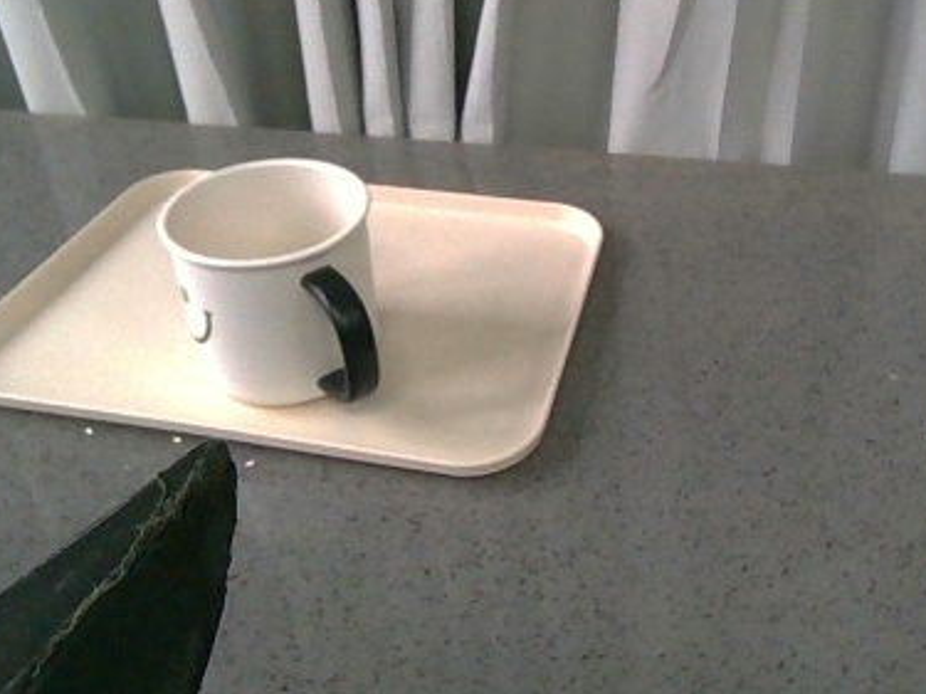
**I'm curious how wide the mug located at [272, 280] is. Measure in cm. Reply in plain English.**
A gripper closing on the mug located at [272, 280] needs an opening of about 8.4cm.

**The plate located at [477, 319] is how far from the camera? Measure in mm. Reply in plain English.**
Measured from the camera, the plate located at [477, 319] is 526mm away.

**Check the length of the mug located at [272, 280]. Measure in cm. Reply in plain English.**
End to end, the mug located at [272, 280] spans about 12.2cm.

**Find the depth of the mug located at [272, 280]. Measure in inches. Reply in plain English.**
The distance from the camera to the mug located at [272, 280] is 16.6in.

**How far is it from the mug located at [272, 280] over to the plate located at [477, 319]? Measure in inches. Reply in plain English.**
The 3D distance between the mug located at [272, 280] and the plate located at [477, 319] comes to 5.2in.

